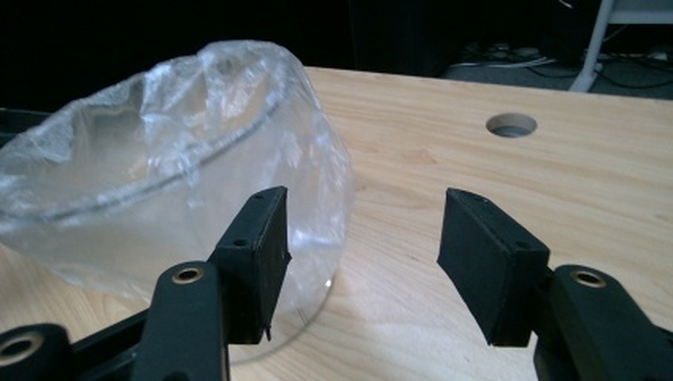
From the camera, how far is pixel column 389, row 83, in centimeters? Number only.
51.1
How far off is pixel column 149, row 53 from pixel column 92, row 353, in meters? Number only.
1.170
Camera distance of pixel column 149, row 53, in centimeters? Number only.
101.9
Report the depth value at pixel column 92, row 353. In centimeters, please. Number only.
6.0
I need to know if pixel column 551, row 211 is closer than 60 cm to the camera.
Yes
